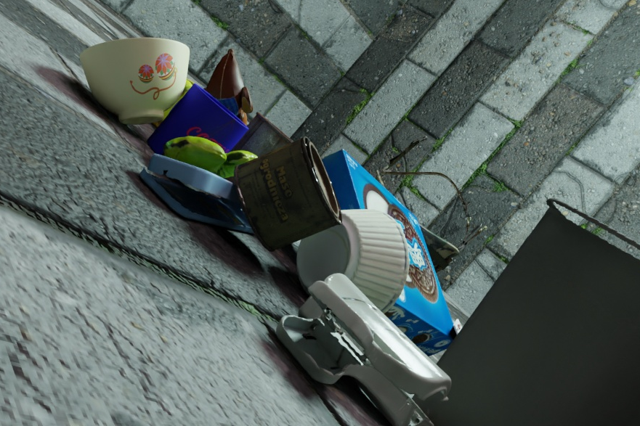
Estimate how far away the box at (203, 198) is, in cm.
65.3
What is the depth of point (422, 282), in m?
0.797
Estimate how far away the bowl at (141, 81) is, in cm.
72.4
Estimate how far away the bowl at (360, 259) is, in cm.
66.9
